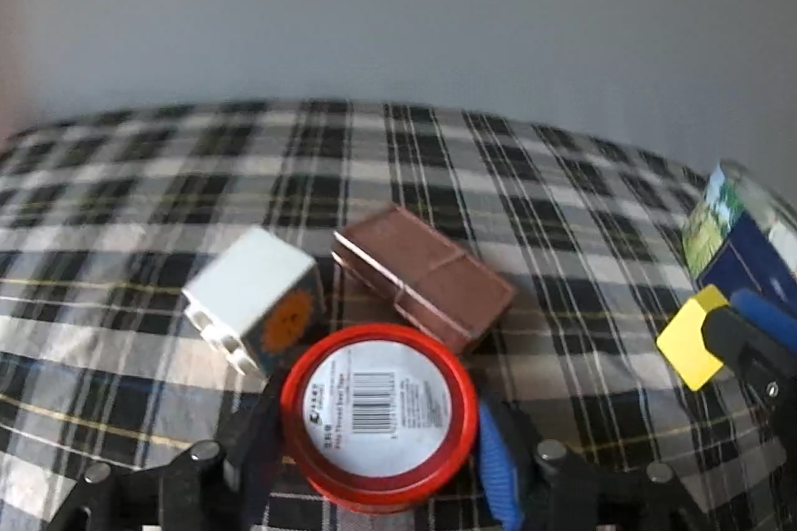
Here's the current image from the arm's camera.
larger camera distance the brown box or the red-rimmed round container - the brown box
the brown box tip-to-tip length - 2.8 in
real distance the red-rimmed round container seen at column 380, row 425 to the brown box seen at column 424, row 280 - 2.7 in
